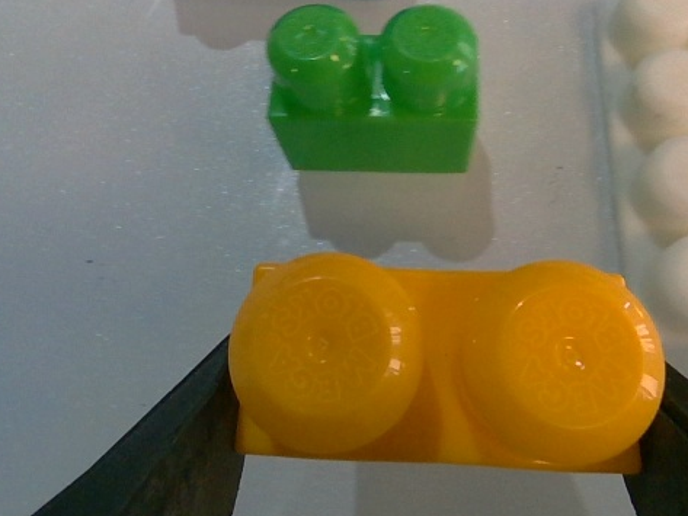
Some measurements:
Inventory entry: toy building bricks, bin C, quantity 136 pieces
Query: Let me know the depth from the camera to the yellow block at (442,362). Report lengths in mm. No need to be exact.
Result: Roughly 83 mm from the viewpoint.
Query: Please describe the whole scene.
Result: Two dark gripper fingers at the bottom of the view hold a two-stud toy brick over a smooth, pale grey surface. A second two-stud brick in green sits farther up, casting a shadow. Along the right edge is part of a white object with a row of rounded studs.
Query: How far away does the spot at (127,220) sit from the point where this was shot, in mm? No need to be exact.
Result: Roughly 212 mm.
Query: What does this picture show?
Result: A gripper holds an orange-yellow toy brick above a pale surface, with a green toy brick and part of a white studded piece nearby.
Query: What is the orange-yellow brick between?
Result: The two dark gripper fingers.
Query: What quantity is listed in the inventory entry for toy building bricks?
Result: 136 pieces
